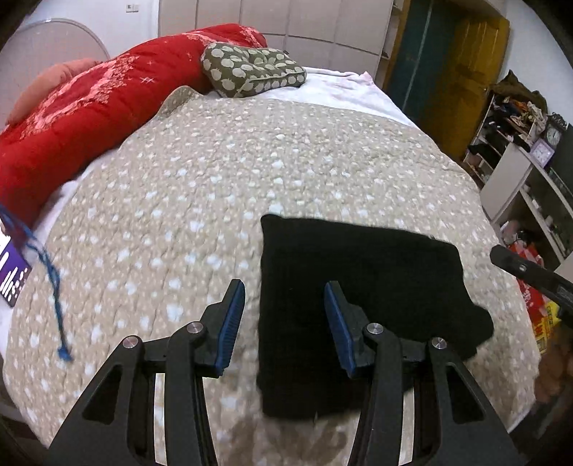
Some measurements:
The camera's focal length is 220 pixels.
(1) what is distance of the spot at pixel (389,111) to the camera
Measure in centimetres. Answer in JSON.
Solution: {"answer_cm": 67.5}
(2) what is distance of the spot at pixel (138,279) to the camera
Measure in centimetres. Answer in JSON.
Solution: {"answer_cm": 18.4}
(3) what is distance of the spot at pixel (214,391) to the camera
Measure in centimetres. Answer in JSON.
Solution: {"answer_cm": 13.3}
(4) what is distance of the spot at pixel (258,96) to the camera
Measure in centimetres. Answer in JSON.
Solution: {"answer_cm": 56.5}
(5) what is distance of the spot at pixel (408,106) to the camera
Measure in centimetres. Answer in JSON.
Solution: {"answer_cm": 252.1}
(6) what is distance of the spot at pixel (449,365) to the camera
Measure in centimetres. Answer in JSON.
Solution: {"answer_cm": 5.2}
